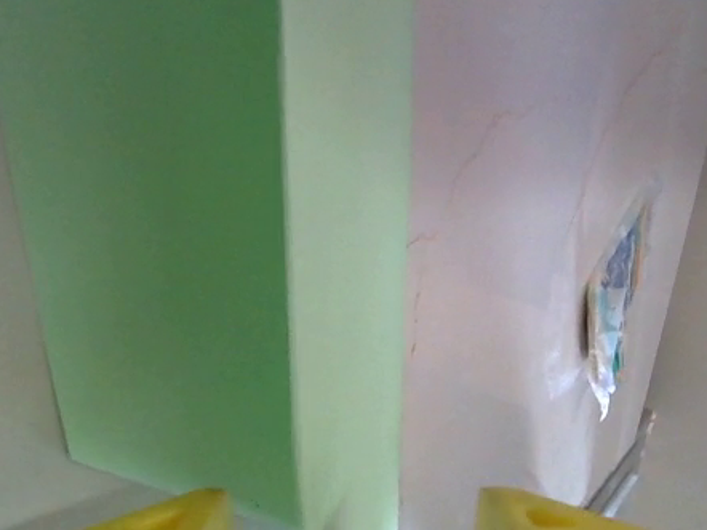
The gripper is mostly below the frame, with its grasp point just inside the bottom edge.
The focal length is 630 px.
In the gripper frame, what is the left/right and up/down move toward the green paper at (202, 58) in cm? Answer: 1.7 centimetres left and 6.5 centimetres up
